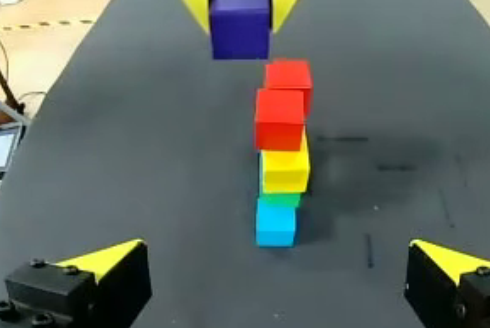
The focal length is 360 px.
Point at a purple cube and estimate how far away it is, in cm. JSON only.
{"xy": [239, 12], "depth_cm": 17.1}
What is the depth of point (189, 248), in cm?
27.7
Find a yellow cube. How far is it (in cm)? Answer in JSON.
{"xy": [285, 170], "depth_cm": 23.5}
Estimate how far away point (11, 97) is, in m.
1.308
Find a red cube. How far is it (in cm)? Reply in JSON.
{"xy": [277, 116], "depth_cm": 22.6}
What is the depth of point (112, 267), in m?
0.078
